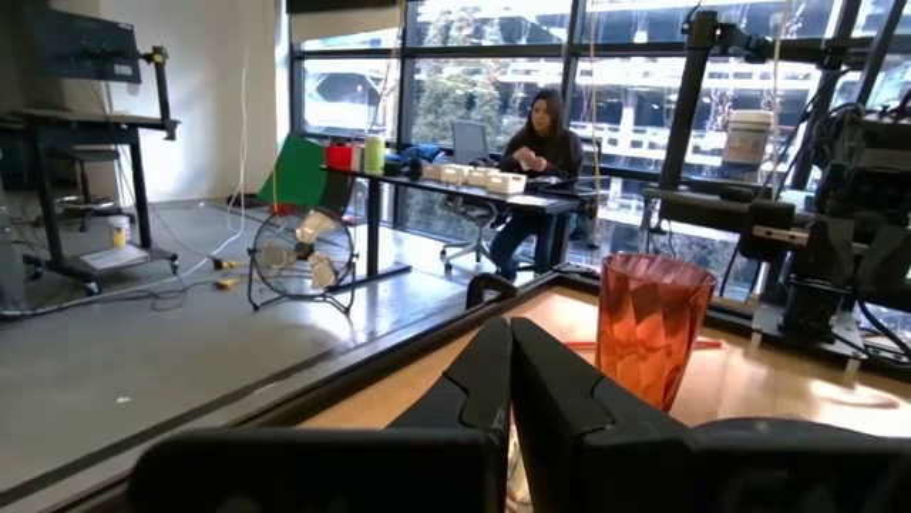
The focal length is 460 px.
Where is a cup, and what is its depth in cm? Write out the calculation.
Pixel: (656, 287)
Edge pixels: (600, 309), (693, 343)
Apparent span = √((693 - 600)² + (343 - 309)²) = 99 px
True span ≈ 7.9 cm
Depth = focal length · true span / apparent span = 460 · 7.9 / 99 = 36.7 cm
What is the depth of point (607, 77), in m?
3.336
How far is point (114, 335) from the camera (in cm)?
228.1
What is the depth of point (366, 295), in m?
3.013
